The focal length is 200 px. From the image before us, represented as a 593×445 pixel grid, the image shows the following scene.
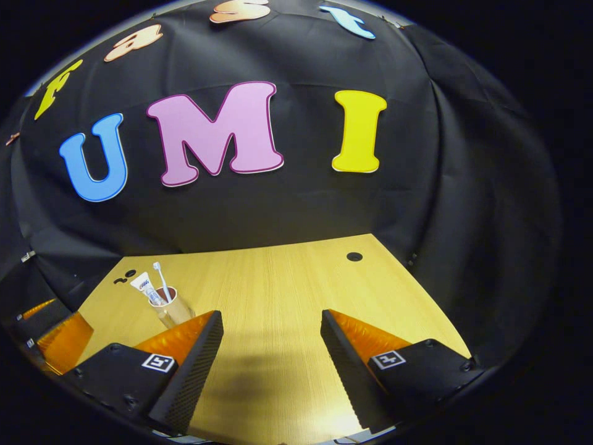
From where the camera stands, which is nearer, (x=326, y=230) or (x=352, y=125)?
(x=352, y=125)

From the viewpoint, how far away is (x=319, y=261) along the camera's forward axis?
62.9cm

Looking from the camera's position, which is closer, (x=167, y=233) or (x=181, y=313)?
(x=181, y=313)

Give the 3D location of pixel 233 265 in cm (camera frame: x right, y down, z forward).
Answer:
(-20.7, 16.4, 62.5)

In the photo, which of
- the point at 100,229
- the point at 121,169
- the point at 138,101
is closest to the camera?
the point at 138,101

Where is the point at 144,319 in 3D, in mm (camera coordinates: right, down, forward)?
(-405, 304, 358)

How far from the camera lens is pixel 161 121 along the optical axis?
0.37 metres

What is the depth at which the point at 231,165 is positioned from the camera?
503mm

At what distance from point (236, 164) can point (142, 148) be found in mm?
290

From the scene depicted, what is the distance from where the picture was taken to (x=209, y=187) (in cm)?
52.7

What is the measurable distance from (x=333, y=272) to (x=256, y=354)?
34.4cm

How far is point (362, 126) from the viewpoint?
1.661 feet

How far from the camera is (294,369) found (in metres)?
0.28

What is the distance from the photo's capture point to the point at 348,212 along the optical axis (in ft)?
2.23

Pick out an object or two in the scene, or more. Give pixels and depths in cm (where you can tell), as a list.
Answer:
- white toothpaste tube (145, 287)
- small clear cup (170, 314)
- wooden desktop (273, 278): 55.8 cm

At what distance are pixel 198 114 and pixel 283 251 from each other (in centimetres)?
56.8

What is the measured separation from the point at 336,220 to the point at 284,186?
0.784ft

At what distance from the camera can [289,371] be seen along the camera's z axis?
27.0 cm
